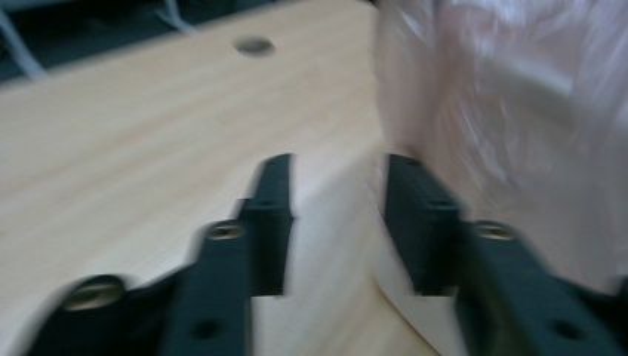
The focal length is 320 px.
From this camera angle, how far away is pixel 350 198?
0.819ft

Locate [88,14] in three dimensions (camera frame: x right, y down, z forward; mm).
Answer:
(-1255, -911, 1770)

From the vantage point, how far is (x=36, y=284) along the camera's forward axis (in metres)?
0.188

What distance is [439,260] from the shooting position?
3.19 inches

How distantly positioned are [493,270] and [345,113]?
277mm

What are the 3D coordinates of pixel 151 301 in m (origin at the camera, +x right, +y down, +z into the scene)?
(-0.033, 0.025, 0.064)

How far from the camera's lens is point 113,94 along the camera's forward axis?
12.57 inches

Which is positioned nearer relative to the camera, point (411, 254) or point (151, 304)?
point (151, 304)

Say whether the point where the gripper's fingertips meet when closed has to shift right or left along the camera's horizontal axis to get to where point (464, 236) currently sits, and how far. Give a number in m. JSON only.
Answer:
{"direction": "right", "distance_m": 0.025}

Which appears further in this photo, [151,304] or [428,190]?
[428,190]

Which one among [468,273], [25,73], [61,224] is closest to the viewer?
[468,273]

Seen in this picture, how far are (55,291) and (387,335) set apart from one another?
19.4 centimetres

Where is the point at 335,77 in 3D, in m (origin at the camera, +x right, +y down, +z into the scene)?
(0.024, -0.115, 0.370)

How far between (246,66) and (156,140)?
0.485 ft

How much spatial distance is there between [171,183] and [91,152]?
0.262 ft

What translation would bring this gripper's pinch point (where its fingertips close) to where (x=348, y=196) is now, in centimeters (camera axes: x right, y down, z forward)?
(1.7, 1.2, 13.9)

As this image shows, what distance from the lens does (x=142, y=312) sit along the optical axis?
62 millimetres

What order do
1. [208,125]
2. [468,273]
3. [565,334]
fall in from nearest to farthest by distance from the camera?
[565,334] < [468,273] < [208,125]

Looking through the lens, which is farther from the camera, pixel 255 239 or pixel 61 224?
pixel 61 224

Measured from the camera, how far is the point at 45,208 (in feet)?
0.735

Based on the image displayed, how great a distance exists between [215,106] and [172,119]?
0.043m

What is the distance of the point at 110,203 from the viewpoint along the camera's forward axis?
0.755ft

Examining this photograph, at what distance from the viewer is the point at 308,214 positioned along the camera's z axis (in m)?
0.237

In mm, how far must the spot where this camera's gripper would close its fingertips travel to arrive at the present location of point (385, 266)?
121

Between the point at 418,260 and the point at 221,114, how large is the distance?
0.266m

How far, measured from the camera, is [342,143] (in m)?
0.293

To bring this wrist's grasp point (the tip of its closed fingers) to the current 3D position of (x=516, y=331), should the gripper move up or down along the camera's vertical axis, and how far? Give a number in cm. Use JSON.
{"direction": "down", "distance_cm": 2.2}
